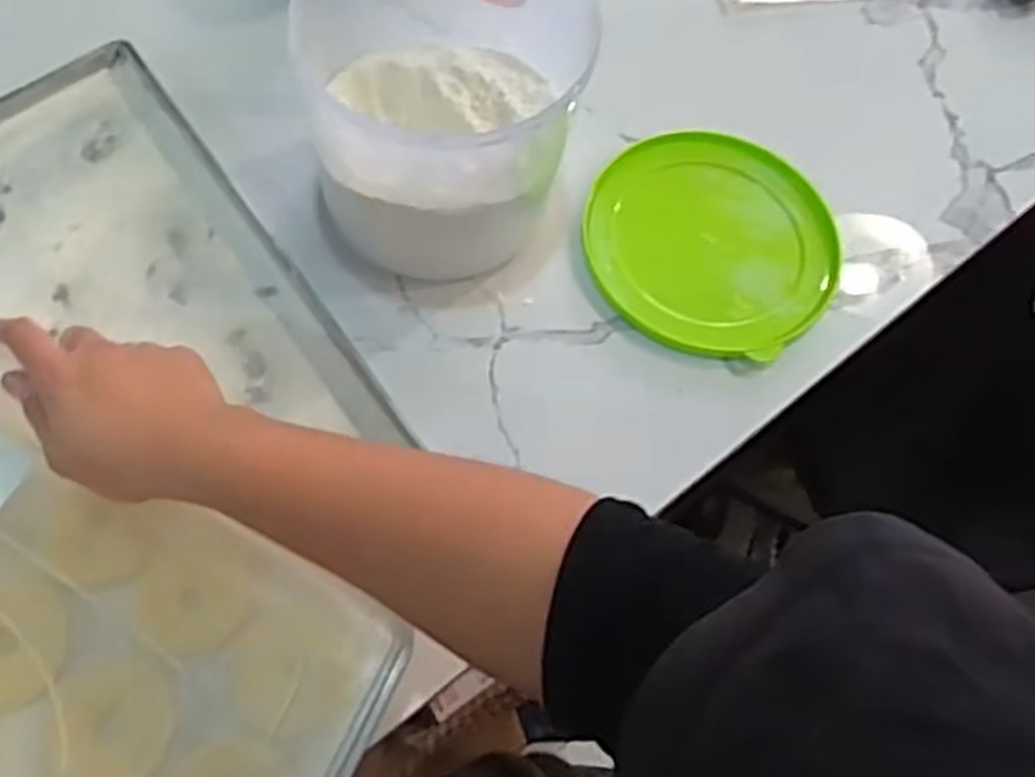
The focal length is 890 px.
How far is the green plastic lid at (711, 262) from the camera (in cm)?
58.2
